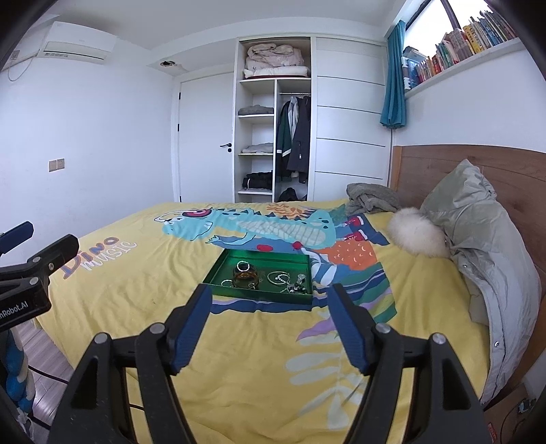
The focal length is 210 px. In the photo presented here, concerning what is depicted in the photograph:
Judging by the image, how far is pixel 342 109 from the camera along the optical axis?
1.512 meters

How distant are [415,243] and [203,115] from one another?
105.04 inches

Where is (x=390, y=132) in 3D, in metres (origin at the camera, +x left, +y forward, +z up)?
(-1.065, 1.478, 0.857)

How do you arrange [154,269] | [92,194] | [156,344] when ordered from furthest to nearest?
[92,194]
[154,269]
[156,344]

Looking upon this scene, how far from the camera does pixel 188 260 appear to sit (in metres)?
0.703

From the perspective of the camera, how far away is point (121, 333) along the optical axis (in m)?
0.361

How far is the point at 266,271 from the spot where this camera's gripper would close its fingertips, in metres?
0.541

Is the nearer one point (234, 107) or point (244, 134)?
point (234, 107)

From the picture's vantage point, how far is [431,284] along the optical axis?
36.3 cm

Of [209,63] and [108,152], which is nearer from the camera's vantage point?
[108,152]

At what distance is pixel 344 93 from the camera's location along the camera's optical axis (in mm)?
1451

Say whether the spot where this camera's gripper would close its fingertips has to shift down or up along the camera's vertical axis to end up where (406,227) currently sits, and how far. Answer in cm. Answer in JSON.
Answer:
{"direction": "up", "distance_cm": 4.5}

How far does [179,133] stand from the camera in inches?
96.30

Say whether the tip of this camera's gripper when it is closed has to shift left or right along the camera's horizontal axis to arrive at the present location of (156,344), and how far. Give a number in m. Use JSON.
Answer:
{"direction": "left", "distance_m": 0.047}

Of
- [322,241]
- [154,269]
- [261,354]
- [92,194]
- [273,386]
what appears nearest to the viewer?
[273,386]

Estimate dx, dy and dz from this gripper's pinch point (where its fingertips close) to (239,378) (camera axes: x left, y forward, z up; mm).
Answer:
(58, 181, -236)

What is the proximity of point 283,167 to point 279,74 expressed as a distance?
944 millimetres

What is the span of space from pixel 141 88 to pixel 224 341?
269.7 centimetres

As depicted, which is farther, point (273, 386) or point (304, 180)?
point (304, 180)

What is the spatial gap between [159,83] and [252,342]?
2.996 m

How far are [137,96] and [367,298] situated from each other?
9.007ft

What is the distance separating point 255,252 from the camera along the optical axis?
727mm

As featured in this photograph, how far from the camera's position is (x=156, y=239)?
33.94 inches

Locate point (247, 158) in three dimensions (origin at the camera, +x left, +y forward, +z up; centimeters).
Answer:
(24.0, 216.6, 77.3)

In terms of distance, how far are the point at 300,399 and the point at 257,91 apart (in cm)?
241.8

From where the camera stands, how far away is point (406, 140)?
122.6 cm

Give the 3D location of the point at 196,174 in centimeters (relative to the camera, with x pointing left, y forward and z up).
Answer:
(98.0, 259.8, 73.3)
